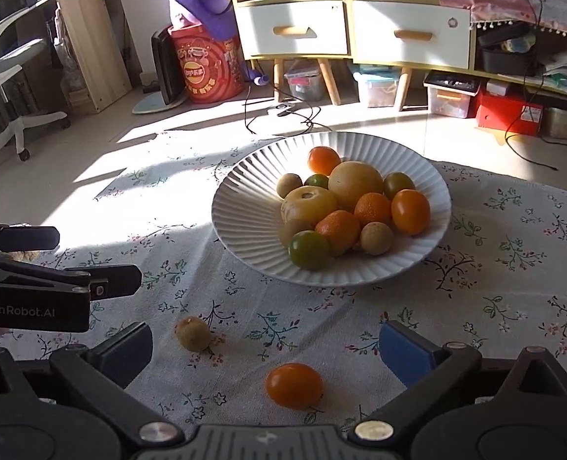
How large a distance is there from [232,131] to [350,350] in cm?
106.3

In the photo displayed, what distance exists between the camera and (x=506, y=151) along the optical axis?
93.7 cm

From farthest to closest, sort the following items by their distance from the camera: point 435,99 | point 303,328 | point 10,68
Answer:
point 10,68
point 435,99
point 303,328

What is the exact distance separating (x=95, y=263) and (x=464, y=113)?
3.822 ft

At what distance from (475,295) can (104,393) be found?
27.1 centimetres

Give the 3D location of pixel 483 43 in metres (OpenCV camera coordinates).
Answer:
(0.596, -0.552, 0.861)

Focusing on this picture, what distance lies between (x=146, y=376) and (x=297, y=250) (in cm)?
14.5

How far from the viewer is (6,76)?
1.173 m

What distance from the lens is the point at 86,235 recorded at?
1.205 ft

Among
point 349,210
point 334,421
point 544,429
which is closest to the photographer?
point 544,429

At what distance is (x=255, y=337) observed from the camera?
26.3cm

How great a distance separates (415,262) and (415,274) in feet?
0.121

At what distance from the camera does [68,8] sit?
1.261 m

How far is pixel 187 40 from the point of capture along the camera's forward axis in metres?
1.241

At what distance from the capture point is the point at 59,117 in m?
1.546

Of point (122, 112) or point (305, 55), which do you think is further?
point (122, 112)

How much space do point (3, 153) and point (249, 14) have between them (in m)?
1.526

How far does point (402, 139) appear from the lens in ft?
3.372

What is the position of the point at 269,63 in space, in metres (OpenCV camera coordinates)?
(-0.045, -0.611, 1.241)

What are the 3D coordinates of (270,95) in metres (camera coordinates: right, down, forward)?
(-0.047, -0.516, 1.345)

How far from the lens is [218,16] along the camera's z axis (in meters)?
1.155

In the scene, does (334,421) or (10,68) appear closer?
(334,421)

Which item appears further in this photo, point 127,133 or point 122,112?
point 122,112
